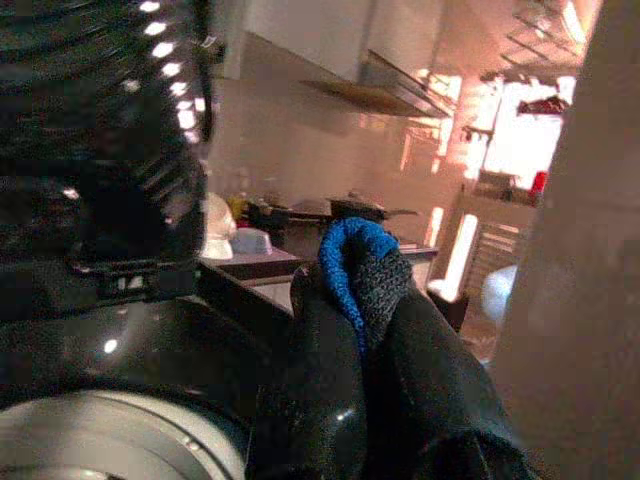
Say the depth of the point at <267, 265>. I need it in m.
Maybe 0.880 m.
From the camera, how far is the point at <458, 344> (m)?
Looks like 0.068 m.
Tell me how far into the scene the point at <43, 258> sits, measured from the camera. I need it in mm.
I'd say 320 mm.
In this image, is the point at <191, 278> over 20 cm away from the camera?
Yep
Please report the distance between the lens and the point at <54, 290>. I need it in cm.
Looks like 34.0 cm.
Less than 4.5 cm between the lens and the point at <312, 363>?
Nope
